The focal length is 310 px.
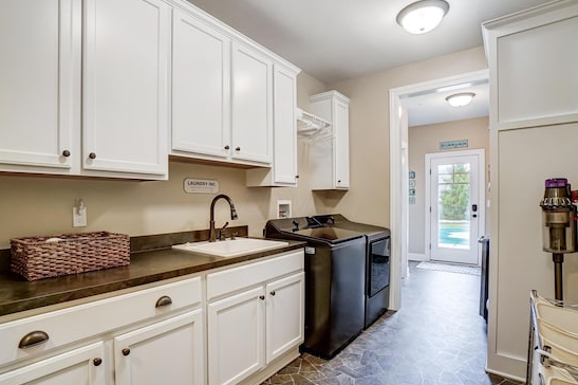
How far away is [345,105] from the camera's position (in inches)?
143

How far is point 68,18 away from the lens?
133cm

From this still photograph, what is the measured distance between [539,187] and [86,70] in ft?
8.82

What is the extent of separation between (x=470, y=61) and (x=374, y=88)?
2.99 feet

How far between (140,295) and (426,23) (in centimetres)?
261

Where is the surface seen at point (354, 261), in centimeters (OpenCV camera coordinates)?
(55, 59, 264)

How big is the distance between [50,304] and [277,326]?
141cm

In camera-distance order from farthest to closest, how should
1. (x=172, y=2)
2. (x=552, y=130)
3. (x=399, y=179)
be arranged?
(x=399, y=179)
(x=552, y=130)
(x=172, y=2)

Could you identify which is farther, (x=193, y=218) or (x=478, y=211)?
(x=478, y=211)

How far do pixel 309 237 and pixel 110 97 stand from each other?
162 centimetres

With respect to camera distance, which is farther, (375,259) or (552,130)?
(375,259)

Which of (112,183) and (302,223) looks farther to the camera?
(302,223)

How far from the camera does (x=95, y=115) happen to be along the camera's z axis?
55.6 inches

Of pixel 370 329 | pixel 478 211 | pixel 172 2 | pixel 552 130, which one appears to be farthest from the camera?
pixel 478 211

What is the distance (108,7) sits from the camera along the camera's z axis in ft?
4.83

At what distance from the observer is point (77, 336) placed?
3.52 feet

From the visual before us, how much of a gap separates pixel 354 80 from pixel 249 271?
2.75 metres

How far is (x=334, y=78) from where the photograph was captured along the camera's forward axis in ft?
12.2

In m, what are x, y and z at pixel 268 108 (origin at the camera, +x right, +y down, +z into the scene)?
(-0.16, -0.66, 2.46)

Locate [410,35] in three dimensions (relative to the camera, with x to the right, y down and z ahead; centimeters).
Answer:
(104, -134, 277)

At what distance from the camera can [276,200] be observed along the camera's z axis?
121 inches

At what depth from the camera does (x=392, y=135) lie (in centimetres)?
345

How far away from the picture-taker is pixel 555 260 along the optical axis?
1.86 m
